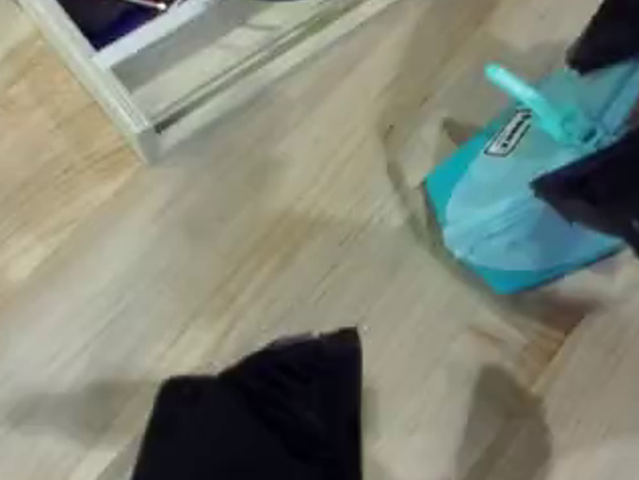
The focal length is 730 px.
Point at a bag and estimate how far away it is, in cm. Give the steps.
Position in the image: (517, 226)
Edge pixels: (502, 294), (562, 68)
Size in the image = √((562 − 502)² + (294 − 68)²) = 234 px
Physical size ≈ 11.6 cm
Distance = focal length × physical size / size in the image = 730 × 11.6 / 234 = 36.2 cm
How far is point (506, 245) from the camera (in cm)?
34.7
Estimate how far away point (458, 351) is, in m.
0.381
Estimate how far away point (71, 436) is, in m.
0.345
